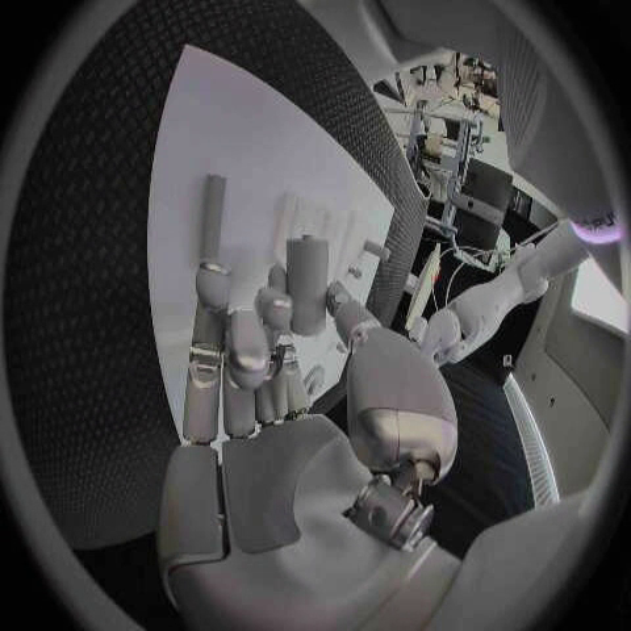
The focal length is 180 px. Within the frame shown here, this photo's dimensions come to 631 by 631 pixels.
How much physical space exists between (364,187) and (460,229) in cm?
120.0

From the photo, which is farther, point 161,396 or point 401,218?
point 401,218

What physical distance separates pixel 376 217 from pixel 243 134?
9.80 inches

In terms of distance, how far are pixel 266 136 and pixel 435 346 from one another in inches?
17.34

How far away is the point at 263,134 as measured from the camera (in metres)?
0.11

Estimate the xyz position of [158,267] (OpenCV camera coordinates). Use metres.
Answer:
(-0.109, -0.027, 0.096)

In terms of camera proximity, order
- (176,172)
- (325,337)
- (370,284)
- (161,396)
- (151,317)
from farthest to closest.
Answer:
(370,284), (325,337), (161,396), (151,317), (176,172)

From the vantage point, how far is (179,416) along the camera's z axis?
14.7 centimetres

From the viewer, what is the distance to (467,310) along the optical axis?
32.7 centimetres

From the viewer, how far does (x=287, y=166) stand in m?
0.14

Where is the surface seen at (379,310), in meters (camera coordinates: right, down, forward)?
(0.202, -0.009, 0.502)

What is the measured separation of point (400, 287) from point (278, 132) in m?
0.61

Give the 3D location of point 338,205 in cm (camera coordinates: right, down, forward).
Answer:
(3.4, -11.0, 20.5)

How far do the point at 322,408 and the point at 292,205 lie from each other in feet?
1.41

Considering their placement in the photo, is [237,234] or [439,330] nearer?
[237,234]

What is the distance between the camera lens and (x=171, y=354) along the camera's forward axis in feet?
0.41

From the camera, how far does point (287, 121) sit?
120mm

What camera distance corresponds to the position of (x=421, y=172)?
1000 millimetres

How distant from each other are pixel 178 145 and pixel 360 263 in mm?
285

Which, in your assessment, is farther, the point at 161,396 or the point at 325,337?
the point at 325,337

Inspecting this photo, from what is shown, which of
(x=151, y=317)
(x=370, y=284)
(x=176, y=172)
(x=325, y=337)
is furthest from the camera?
(x=370, y=284)

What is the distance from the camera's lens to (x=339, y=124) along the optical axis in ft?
0.52

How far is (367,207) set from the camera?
0.25 m
